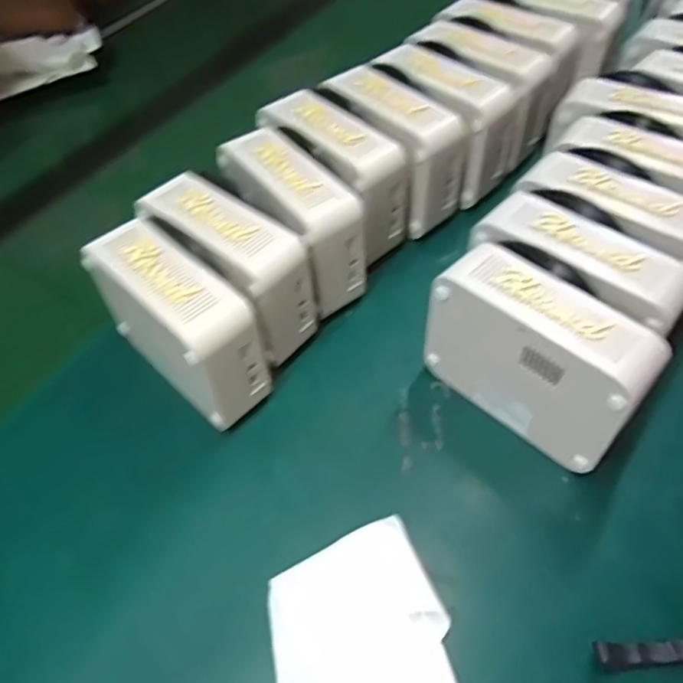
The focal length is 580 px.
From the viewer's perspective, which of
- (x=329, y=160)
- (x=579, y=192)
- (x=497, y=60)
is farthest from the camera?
(x=497, y=60)

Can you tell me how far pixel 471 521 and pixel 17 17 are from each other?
73.1 cm

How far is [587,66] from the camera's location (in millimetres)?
524

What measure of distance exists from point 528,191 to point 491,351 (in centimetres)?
11.1

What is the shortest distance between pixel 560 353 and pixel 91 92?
0.663 metres

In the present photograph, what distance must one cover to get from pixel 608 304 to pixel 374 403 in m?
0.159

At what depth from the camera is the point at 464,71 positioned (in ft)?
1.533

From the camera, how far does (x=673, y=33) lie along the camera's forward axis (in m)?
0.478

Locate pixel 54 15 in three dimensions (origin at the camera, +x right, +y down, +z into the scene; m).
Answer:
(-0.340, -0.386, 0.692)

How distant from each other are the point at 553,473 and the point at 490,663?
0.117m

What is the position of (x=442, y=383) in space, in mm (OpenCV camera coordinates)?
(70, 30, 406)

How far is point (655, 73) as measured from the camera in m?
0.450

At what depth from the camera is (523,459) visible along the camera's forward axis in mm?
370

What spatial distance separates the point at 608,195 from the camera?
1.196 feet

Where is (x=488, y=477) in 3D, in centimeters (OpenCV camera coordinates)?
(9.2, 8.5, 36.5)

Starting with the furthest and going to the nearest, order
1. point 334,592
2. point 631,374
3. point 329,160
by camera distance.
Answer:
point 329,160 → point 334,592 → point 631,374

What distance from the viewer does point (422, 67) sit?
1.538ft

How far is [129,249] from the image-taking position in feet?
1.180

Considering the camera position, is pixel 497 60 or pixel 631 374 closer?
pixel 631 374

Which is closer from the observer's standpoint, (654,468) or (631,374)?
(631,374)

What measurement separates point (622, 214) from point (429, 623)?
0.864ft

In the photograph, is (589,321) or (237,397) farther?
(237,397)

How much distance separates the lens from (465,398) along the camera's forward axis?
1.307 feet
